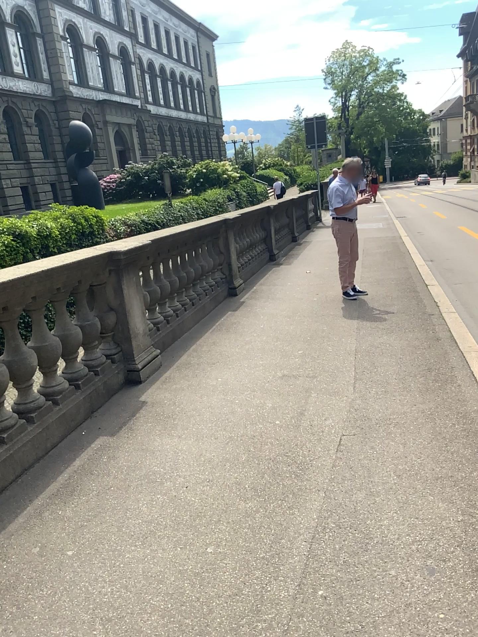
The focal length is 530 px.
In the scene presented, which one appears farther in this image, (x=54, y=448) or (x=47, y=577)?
(x=54, y=448)

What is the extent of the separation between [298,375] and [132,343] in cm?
132

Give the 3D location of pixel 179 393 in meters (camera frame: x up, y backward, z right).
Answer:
(-0.60, -3.86, -0.43)

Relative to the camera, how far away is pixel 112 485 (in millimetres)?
2709

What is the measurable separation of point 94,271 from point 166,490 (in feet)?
5.50

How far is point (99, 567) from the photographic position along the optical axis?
2.13 meters

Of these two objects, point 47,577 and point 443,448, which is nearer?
point 47,577

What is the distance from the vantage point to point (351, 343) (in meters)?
4.75

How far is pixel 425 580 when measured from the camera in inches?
76.7

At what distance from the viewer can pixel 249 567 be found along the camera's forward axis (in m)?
2.08

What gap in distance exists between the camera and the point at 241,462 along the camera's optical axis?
2863mm

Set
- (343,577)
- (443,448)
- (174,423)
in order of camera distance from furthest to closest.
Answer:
1. (174,423)
2. (443,448)
3. (343,577)

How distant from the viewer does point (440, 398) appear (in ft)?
11.3

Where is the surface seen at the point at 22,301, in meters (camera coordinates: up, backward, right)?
(0.06, -2.89, -1.17)

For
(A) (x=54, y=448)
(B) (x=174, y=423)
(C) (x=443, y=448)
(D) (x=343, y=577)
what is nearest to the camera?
(D) (x=343, y=577)

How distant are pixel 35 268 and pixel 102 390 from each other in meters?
1.13

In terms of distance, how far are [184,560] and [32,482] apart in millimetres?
1027

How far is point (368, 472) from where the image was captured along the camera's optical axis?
268 centimetres

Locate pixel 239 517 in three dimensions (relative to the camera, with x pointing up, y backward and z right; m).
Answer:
(-0.93, -2.39, 0.00)

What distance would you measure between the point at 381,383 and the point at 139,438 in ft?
5.75

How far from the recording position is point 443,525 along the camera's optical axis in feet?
7.30

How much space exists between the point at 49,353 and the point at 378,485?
2.02 m
